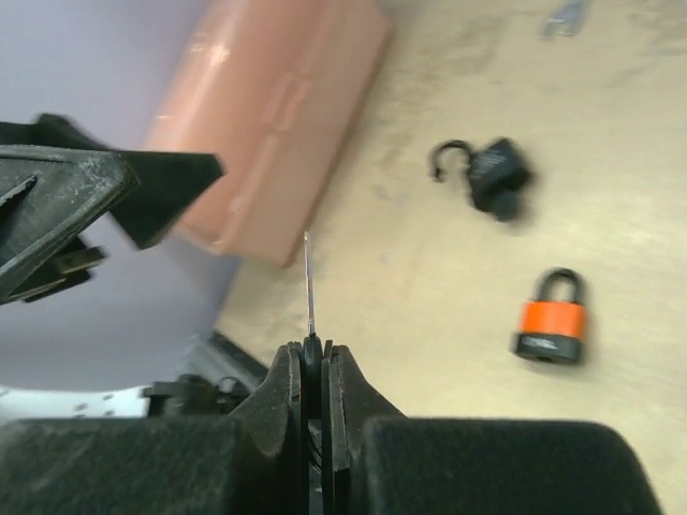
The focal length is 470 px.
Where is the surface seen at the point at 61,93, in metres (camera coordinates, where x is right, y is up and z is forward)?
(-0.399, 0.231, 0.640)

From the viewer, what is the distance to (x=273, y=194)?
0.61 metres

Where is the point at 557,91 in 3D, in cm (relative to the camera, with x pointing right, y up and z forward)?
(19.6, 15.2, 43.6)

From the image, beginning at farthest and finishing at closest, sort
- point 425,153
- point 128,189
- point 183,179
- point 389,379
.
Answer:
point 425,153, point 389,379, point 183,179, point 128,189

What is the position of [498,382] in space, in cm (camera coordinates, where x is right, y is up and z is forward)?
(12.3, -10.0, 37.5)

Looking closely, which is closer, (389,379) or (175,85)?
(389,379)

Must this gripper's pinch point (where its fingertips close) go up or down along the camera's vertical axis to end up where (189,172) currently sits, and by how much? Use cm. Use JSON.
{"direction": "up", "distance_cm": 7.6}

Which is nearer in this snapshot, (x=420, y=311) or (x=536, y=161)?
(x=536, y=161)

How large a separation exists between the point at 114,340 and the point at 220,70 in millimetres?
462

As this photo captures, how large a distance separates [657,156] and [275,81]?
42.2cm

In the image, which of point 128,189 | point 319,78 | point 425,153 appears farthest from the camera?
point 319,78

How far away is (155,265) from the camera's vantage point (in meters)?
0.75

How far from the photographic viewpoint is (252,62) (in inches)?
22.45

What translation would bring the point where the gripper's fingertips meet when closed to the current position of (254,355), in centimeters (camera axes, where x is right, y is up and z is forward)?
(-11.9, -11.2, 51.0)

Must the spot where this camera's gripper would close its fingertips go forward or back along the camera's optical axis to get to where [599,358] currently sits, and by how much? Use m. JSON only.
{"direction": "forward", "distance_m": 0.180}

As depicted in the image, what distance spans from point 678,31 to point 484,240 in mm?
217

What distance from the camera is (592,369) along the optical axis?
0.33 metres

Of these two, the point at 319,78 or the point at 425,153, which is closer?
the point at 425,153

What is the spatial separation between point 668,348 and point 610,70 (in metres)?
0.24

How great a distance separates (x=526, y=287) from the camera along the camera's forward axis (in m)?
0.39

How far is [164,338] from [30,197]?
0.66 meters

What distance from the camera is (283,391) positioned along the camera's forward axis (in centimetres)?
9.7

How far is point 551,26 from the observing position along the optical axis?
470 millimetres

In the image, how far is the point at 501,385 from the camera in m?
0.37

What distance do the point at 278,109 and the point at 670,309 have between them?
46.5cm

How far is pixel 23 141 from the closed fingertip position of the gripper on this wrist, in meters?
0.23

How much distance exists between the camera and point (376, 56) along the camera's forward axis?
0.68 meters
